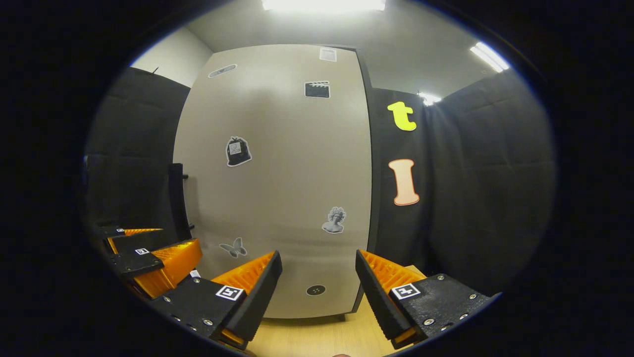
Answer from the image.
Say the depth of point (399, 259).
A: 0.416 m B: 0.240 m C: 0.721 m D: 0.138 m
C: 0.721 m
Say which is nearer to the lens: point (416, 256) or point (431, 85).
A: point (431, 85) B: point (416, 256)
B: point (416, 256)
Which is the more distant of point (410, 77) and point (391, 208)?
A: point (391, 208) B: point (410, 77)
B: point (410, 77)
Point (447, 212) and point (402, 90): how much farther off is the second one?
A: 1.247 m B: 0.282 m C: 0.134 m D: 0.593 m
B: 0.282 m
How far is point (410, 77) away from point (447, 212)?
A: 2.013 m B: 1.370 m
B: 1.370 m
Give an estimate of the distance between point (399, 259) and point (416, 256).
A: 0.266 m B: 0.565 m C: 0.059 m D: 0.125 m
D: 0.125 m
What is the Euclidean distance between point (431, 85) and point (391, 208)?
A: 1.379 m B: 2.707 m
A: 1.379 m
